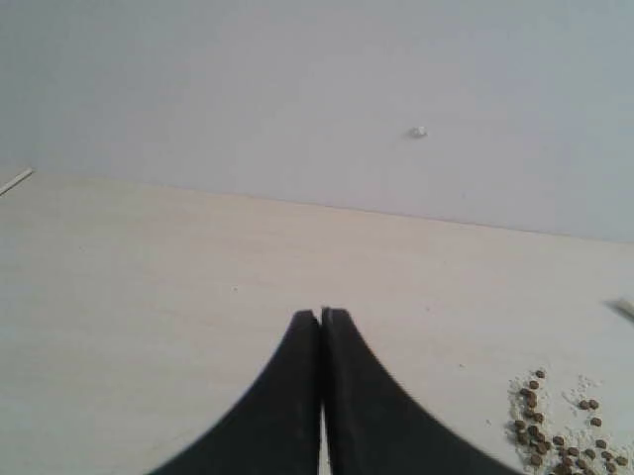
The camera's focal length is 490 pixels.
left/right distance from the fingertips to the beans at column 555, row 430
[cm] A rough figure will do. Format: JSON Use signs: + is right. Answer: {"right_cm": 19}
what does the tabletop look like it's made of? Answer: it looks like pale wood or a wood-look laminate.
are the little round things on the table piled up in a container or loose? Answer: they're lying loose, scattered on the table.
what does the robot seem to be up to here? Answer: maybe gathering up small brown bits
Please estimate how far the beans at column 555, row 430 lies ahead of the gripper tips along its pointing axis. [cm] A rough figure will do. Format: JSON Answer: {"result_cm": 20}
